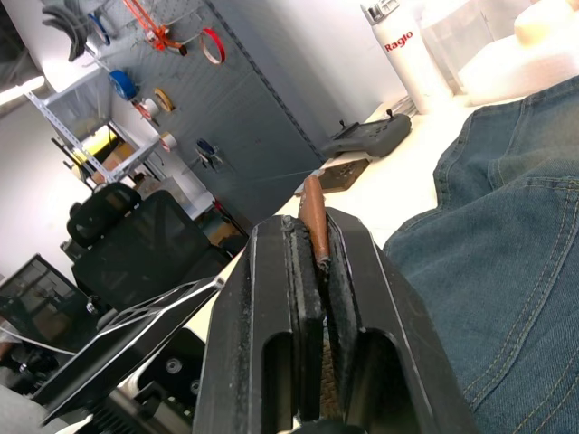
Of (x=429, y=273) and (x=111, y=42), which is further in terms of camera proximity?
(x=111, y=42)

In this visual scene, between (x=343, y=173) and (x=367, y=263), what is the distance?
23.37 inches

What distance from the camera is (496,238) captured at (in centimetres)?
28.6

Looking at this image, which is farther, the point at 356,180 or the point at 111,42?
the point at 111,42

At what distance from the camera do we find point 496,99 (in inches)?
19.00

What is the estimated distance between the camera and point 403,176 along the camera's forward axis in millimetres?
528

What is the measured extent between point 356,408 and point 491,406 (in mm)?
182

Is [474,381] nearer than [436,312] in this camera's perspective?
Yes

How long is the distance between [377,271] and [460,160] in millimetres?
421

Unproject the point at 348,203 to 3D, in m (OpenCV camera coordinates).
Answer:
(0.096, -0.013, 0.579)

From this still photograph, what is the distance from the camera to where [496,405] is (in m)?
0.197

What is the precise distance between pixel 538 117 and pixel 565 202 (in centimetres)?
17.7

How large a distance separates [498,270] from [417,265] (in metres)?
0.076

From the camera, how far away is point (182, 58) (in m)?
1.067

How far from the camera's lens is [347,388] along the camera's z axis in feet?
0.211

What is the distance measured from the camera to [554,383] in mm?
187

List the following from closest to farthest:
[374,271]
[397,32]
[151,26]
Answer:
[374,271] → [397,32] → [151,26]

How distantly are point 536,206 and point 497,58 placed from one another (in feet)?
0.952

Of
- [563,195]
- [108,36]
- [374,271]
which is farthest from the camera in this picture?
[108,36]

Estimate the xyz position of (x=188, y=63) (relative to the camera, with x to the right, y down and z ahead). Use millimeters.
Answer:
(-302, -444, 1063)

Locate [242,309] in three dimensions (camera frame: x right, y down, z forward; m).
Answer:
(-0.008, 0.017, 0.063)

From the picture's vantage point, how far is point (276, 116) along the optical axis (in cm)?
93.4

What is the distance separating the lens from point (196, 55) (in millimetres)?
1004
